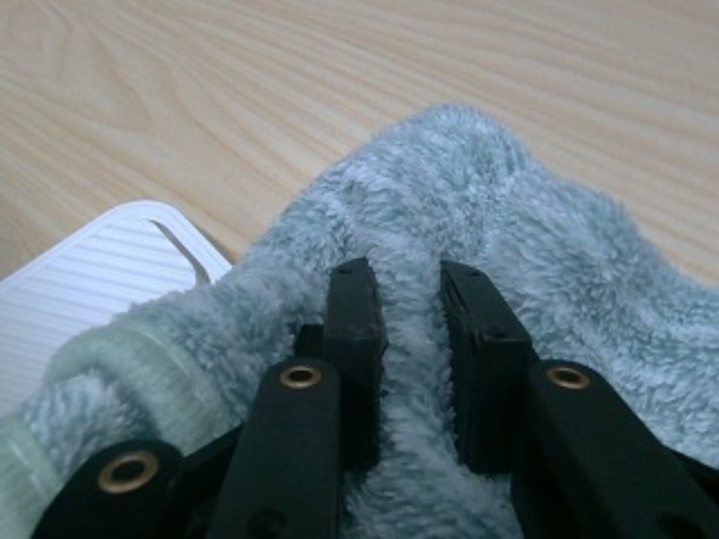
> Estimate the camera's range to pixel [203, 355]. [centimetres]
about 8.8 cm
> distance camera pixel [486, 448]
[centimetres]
about 7.7 cm
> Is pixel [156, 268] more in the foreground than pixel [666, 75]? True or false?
true
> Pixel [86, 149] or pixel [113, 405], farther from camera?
pixel [86, 149]
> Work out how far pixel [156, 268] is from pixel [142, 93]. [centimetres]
about 8.4 cm
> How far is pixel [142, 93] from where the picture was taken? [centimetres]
about 19.0 cm
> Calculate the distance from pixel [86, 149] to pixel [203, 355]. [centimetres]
about 12.6 cm
